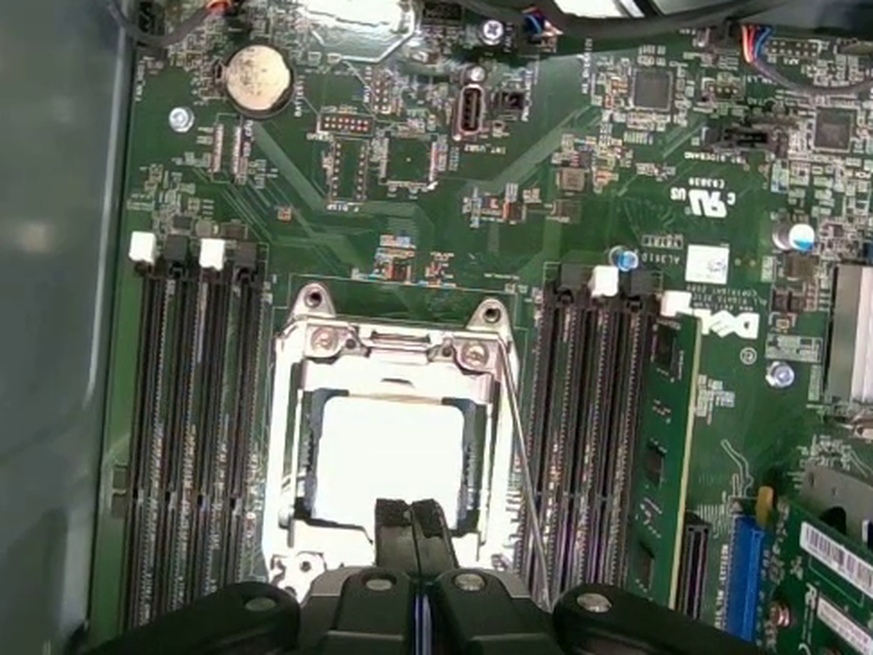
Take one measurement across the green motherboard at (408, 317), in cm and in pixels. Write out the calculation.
Actual size ≈ 22.5 cm
Edge pixels: (115, 312), (830, 326)
Size in the image = √((830 − 115)² + (326 − 312)²) = 715 px
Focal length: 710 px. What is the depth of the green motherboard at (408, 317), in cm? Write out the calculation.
Depth = focal length × actual size / size in the image = 710 × 22.5 / 715 = 22.3 cm
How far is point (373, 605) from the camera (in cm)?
10.0
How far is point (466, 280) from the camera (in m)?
0.222
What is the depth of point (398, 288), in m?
0.222
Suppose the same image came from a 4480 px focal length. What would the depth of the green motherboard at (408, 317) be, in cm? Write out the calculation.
Depth = focal length × actual size / size in the image = 4480 × 22.5 / 715 = 141.0 cm
